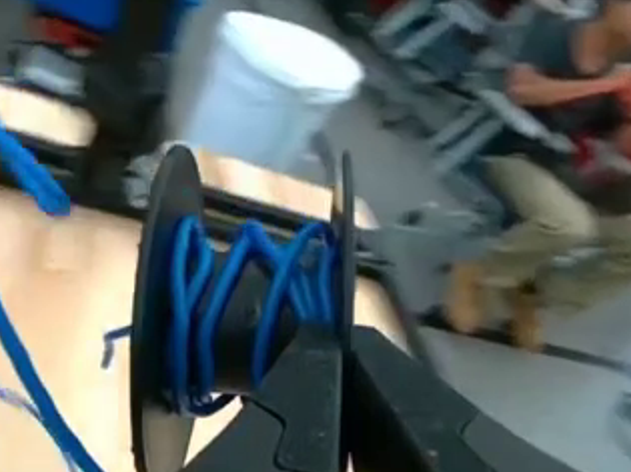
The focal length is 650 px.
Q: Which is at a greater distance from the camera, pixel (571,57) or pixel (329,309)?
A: Pixel (571,57) sits farther back.
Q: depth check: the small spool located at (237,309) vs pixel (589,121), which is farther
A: I think pixel (589,121).
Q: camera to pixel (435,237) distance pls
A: 9.3 feet.
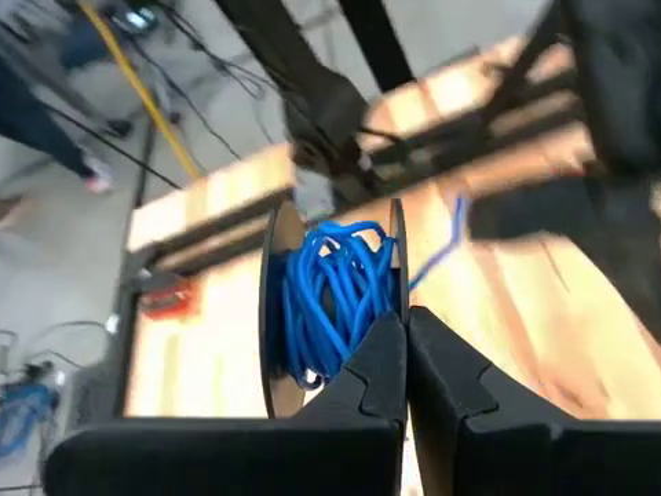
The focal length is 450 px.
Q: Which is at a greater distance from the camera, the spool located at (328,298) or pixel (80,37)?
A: Pixel (80,37) sits farther back.
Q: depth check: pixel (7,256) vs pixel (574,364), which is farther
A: I think pixel (7,256).
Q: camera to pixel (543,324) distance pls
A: 1.3 feet.
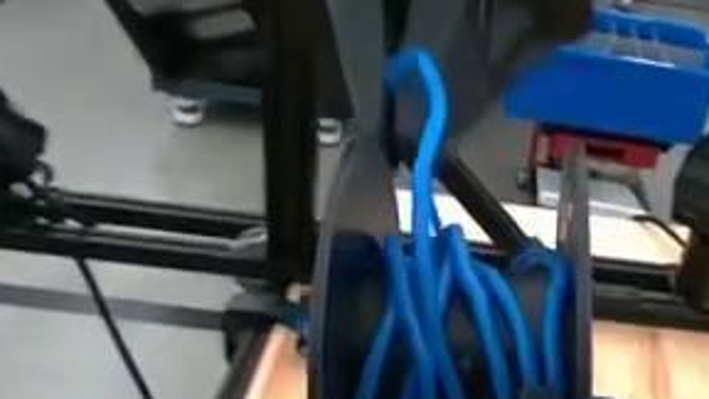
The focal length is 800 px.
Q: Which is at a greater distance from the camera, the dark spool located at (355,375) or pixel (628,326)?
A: Pixel (628,326) sits farther back.
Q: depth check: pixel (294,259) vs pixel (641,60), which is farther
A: I think pixel (641,60).
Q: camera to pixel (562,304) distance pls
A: 0.4 feet.
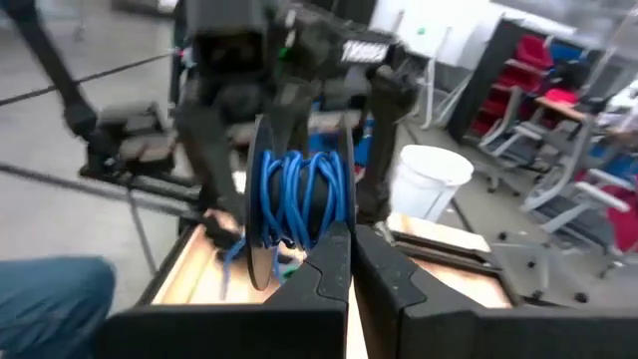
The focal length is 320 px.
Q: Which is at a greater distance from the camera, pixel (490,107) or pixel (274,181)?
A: Pixel (490,107) sits farther back.
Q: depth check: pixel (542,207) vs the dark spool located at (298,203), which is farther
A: I think pixel (542,207).
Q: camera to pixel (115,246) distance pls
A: 5.0 feet.
